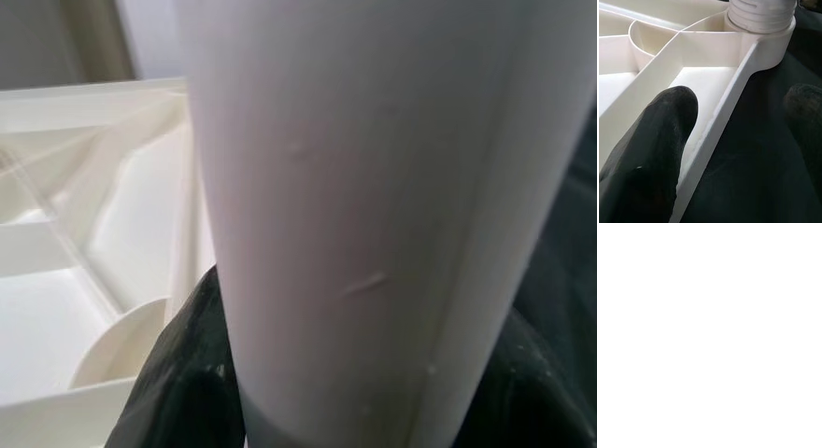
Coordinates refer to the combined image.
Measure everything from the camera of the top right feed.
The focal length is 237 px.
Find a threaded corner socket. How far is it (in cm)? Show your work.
Location: (762, 20)
Edge pixels: (729, 5), (793, 13)
Size in pixels = √((793 - 729)² + (13 - 5)²) = 64 px
True size ≈ 3.8 cm
Depth = focal length × true size / size in pixels = 237 × 3.8 / 64 = 14.1 cm
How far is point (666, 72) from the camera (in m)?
0.136
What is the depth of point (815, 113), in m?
0.076
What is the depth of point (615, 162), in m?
0.060
